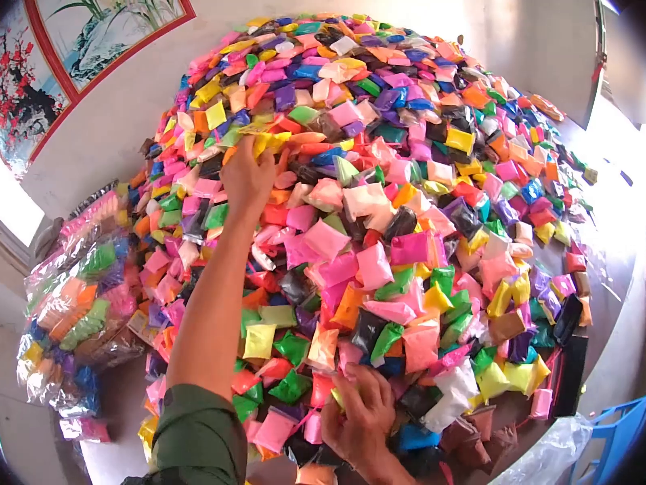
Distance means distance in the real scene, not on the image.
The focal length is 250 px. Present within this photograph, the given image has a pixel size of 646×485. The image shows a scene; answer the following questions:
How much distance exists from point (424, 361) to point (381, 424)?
10.5 cm

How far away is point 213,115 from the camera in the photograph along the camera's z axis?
1.520 feet

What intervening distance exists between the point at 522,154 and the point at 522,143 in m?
0.049

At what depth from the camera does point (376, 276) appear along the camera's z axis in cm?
33.4

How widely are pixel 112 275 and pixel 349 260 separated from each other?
54.8cm

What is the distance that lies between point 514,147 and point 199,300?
0.694 metres

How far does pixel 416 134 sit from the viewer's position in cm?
48.7

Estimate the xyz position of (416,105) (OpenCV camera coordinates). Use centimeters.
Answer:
(20.9, -29.9, 45.6)

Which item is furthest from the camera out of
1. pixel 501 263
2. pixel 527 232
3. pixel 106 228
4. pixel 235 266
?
pixel 106 228

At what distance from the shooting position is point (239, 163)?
1.142ft

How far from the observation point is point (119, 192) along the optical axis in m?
0.639

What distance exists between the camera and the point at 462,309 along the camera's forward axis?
29.8 centimetres

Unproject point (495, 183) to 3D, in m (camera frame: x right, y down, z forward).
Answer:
(0.371, -0.124, 0.427)

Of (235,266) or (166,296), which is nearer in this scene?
(235,266)

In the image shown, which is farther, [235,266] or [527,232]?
[527,232]

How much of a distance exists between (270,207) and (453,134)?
0.422 metres

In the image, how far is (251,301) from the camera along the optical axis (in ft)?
1.373

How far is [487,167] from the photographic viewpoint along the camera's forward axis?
1.568 ft

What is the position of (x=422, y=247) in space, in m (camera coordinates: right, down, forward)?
(0.139, 0.007, 0.328)

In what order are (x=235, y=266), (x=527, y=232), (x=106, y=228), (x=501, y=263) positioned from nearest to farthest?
(x=235, y=266) < (x=501, y=263) < (x=527, y=232) < (x=106, y=228)

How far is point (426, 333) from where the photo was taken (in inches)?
11.57

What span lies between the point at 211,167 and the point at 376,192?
36.0 cm
